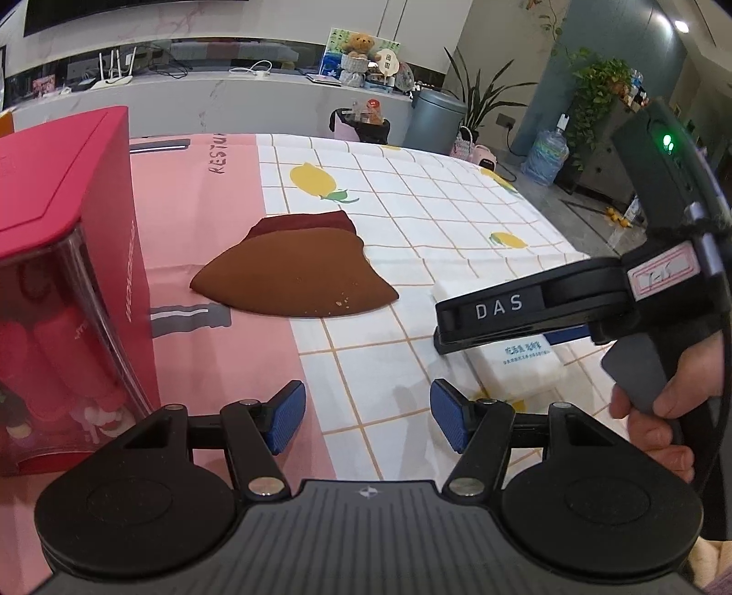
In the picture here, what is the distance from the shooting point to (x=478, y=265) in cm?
29.3

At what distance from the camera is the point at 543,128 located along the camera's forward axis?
203.2cm

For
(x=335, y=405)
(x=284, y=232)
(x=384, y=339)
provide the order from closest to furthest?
(x=335, y=405)
(x=384, y=339)
(x=284, y=232)

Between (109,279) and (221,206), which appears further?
(221,206)

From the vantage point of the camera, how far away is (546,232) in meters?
0.39

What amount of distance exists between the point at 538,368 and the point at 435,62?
6.304ft

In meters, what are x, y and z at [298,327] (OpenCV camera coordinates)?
(-0.040, 0.013, 0.195)

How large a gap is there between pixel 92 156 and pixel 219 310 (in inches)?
5.01

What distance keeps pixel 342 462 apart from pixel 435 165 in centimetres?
41.4

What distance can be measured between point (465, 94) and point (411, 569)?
2.14 meters

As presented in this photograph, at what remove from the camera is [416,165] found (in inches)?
16.73

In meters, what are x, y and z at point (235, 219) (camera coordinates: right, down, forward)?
(-0.105, -0.068, 0.253)

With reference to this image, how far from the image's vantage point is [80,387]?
0.271 feet

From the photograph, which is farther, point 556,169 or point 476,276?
point 556,169

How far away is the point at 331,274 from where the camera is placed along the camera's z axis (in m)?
0.23

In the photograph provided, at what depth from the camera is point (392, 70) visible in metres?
1.42

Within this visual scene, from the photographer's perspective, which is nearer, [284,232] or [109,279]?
[109,279]

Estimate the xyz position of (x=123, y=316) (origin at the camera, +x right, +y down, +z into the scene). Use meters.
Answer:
(-0.085, 0.004, 0.097)

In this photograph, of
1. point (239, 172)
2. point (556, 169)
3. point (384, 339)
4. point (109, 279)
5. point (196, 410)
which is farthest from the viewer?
point (556, 169)

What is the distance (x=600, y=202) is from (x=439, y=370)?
325.4cm

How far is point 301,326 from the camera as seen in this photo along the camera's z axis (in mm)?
197

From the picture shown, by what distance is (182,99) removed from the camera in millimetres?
1075

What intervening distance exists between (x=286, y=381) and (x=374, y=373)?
0.161 feet
